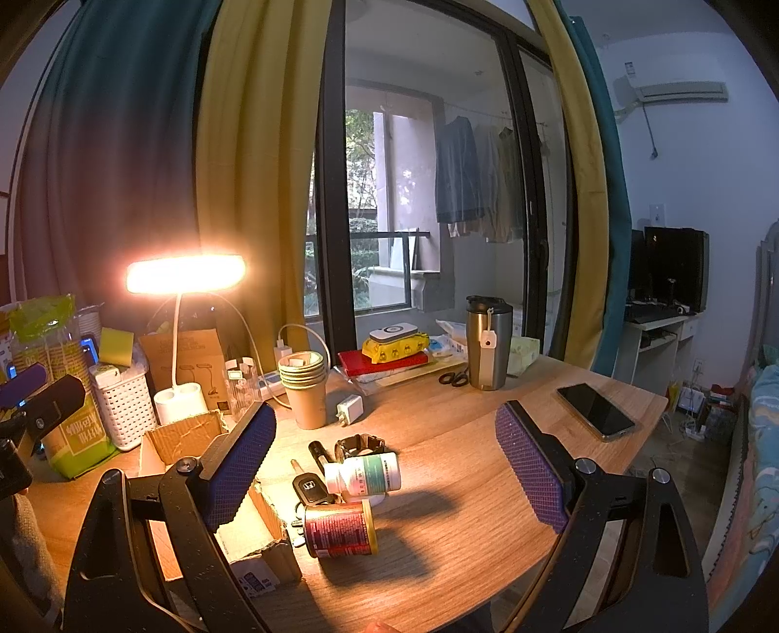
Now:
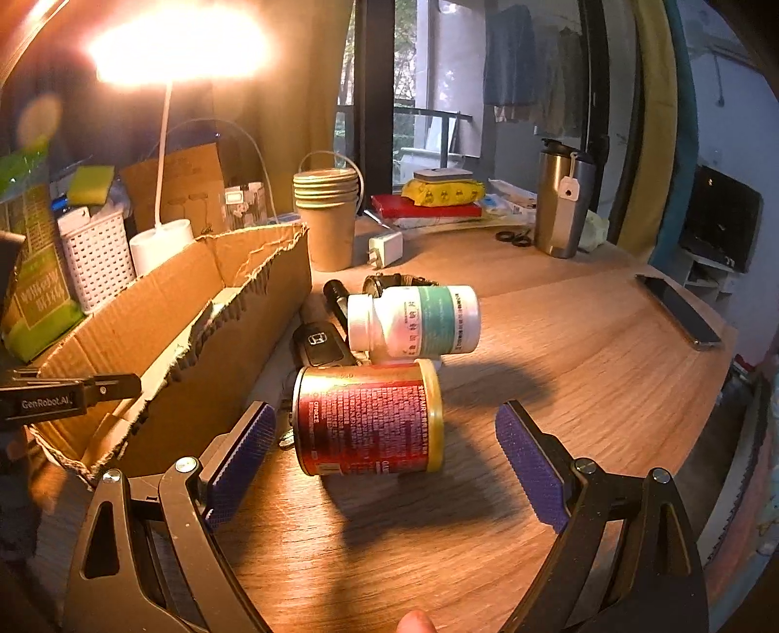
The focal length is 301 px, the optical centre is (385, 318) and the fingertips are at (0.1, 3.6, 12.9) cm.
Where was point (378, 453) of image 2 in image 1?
[345, 544]
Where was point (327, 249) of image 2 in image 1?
[307, 414]
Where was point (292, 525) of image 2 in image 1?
[306, 584]
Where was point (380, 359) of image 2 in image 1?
[345, 496]
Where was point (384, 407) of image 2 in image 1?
[345, 523]
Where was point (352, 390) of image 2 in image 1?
[330, 517]
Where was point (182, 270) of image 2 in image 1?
[197, 428]
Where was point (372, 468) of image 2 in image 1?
[343, 551]
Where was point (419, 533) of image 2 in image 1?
[373, 584]
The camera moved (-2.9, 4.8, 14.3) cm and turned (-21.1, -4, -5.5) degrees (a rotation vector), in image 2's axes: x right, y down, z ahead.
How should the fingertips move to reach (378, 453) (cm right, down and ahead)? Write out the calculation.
In image 1: (345, 544)
Lens distortion: too large to triangulate
Depth by eye ≈ 11.2 cm
Right of the camera ≈ -0.3 cm
Down from the camera ≈ 5.4 cm
Offset = (right, down, depth) − fingertips = (-0.3, 5.4, 11.2) − (0.1, 3.6, 12.9) = (-0.4, 1.8, -1.7) cm
Is that point where the fingertips would close? maybe
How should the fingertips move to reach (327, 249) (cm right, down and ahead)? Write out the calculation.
In image 1: (307, 414)
Lens distortion: too large to triangulate
Depth by eye ≈ 32.8 cm
Right of the camera ≈ -6.6 cm
Down from the camera ≈ -7.8 cm
Offset = (right, down, depth) − fingertips = (-6.6, -7.8, 32.8) − (0.1, 3.6, 12.9) = (-6.7, -11.4, 19.9) cm
Is that point where the fingertips would close? no
